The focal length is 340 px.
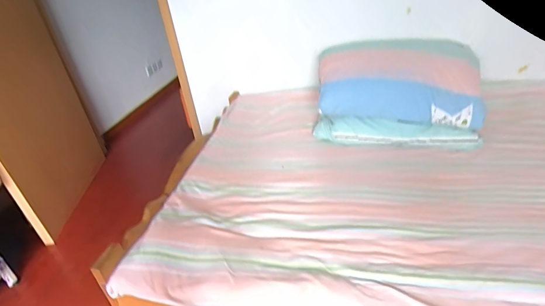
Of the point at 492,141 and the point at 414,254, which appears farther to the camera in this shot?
the point at 492,141

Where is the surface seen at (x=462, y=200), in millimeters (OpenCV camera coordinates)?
(633, 157, 1131)

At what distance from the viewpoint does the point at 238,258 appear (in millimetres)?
954

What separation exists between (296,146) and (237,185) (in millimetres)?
366

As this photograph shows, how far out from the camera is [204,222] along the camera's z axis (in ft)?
3.62

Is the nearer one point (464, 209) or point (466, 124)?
point (464, 209)

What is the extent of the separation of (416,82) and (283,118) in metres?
0.73

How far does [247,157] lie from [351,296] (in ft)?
2.52

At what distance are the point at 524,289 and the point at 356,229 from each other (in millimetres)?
419

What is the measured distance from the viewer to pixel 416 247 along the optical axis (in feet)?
3.14

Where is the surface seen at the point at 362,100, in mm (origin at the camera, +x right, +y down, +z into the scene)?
(350, -205, 1315)

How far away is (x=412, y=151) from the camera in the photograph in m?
1.38

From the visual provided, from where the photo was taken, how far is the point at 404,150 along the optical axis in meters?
1.40

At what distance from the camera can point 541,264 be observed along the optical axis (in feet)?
2.76

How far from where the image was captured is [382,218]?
43.23 inches

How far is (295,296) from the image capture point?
2.724 ft

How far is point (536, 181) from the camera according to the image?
1.18 metres

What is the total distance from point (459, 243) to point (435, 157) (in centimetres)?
46.9

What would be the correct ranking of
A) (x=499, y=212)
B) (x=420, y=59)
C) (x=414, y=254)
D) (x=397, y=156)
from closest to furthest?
1. (x=414, y=254)
2. (x=499, y=212)
3. (x=420, y=59)
4. (x=397, y=156)

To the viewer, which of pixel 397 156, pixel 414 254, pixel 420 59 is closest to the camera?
pixel 414 254

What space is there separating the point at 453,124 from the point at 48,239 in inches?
91.42

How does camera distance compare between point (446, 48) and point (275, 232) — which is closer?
point (275, 232)

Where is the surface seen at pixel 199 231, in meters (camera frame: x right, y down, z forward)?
(-0.230, 0.246, 1.063)
